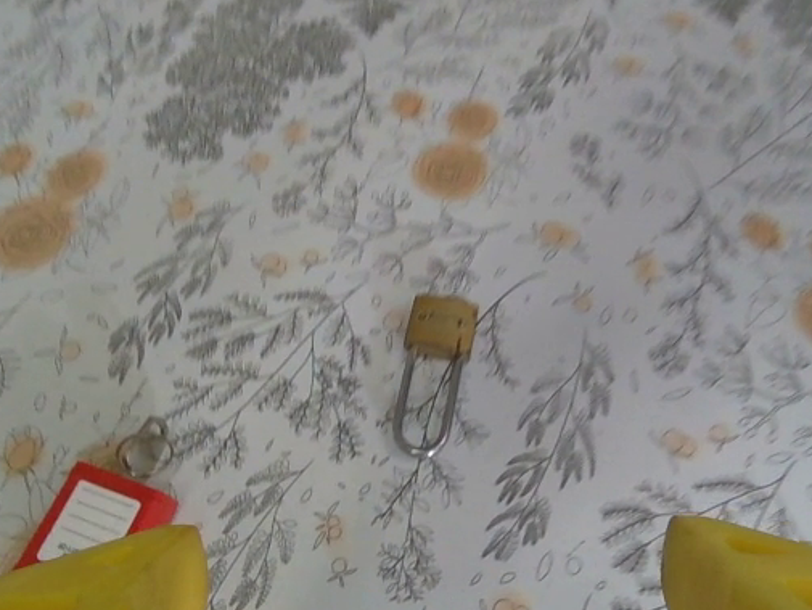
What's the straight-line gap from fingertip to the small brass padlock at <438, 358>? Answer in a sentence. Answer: Distance from the claw tips to the small brass padlock at <438, 358> is estimated at 189 mm.
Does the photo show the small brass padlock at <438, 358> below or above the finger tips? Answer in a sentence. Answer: In the photo, the small brass padlock at <438, 358> is above the finger tips.
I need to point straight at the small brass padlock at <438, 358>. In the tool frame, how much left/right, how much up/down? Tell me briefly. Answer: It's 6 mm to the right and 65 mm down.
